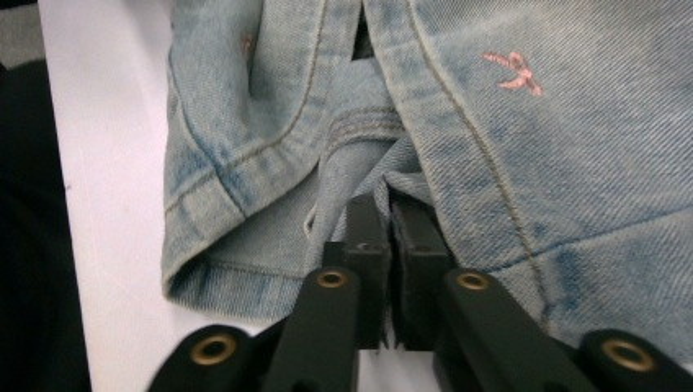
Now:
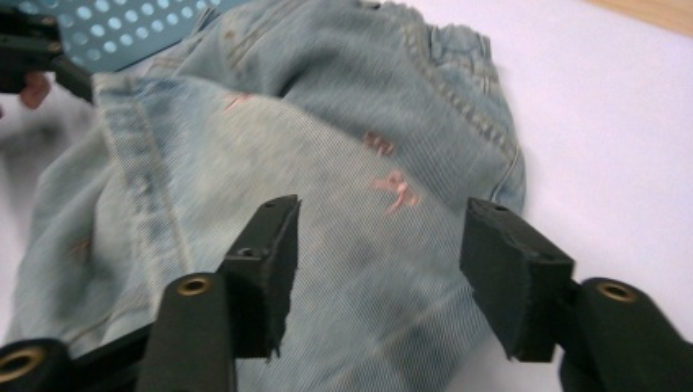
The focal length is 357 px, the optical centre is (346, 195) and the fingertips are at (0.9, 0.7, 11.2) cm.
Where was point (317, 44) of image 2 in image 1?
out of view
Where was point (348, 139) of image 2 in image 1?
out of view
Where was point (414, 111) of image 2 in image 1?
out of view
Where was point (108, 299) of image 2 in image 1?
[270, 123]
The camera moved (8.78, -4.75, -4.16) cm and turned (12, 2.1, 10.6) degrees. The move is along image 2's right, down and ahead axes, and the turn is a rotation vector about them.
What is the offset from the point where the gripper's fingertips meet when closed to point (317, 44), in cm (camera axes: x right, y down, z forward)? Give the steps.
Match in image 1: out of view, so can't triangulate
Depth ~ 20.3 cm
Right of the camera = (x - centre x) * depth / focal length = (317 - 346) * 20.3 / 357 = -1.6 cm
Down from the camera = (y - centre y) * depth / focal length = (44 - 195) * 20.3 / 357 = -8.6 cm
Offset = (right, down, depth) - fingertips = (-1.6, -8.6, 20.3) - (0.9, 0.7, 11.2) = (-2.5, -9.3, 9.1) cm
Between the fingers? no
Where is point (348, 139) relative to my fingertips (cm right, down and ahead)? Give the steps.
Match in image 1: out of view, so can't triangulate
Depth ~ 17.5 cm
Right of the camera = (x - centre x) * depth / focal length = (348 - 346) * 17.5 / 357 = 0.1 cm
Down from the camera = (y - centre y) * depth / focal length = (139 - 195) * 17.5 / 357 = -2.7 cm
Offset = (right, down, depth) - fingertips = (0.1, -2.7, 17.5) - (0.9, 0.7, 11.2) = (-0.8, -3.4, 6.3) cm
Between the fingers? no
